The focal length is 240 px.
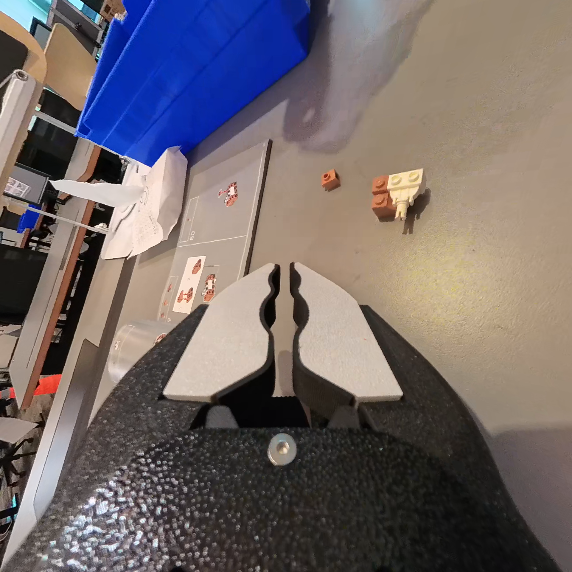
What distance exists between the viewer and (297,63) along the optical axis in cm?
22.1

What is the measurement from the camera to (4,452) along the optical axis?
329.8 centimetres

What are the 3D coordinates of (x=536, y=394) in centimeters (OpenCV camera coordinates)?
(9.2, 4.0, 8.8)

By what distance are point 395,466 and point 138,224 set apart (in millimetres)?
375

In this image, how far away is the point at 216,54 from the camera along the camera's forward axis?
0.698 ft

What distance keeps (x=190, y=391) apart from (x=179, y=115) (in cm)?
32.0

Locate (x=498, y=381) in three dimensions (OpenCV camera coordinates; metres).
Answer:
(0.084, 0.038, 0.095)

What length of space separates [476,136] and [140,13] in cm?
48.2

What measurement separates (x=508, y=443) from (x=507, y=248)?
0.077 meters

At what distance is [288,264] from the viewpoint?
0.175 m

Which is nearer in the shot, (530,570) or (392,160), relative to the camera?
(530,570)

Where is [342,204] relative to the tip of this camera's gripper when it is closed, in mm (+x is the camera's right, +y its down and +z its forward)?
(38, -43, 17)

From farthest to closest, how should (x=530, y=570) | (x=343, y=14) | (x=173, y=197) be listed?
(x=173, y=197), (x=343, y=14), (x=530, y=570)

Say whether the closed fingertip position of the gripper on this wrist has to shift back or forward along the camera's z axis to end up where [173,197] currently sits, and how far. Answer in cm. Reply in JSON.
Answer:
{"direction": "forward", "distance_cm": 14.6}

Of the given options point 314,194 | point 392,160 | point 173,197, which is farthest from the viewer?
point 173,197

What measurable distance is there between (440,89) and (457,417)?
0.170 meters

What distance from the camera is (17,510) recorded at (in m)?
2.990

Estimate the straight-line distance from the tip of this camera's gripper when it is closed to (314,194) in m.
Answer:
0.069

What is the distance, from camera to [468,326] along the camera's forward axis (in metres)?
0.105

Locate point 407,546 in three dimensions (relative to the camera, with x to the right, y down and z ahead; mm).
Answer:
(19, 41, 38)

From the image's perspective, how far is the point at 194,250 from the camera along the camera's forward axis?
0.255 metres

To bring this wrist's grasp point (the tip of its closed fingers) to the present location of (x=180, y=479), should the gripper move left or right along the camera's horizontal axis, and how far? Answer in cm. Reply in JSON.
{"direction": "left", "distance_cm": 1.9}

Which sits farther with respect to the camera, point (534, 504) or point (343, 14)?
point (343, 14)

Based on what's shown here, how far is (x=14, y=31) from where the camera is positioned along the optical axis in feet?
1.098

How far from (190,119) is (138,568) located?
0.348 metres

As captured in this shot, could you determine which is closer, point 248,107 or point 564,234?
point 564,234

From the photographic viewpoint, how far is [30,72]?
1.143 feet
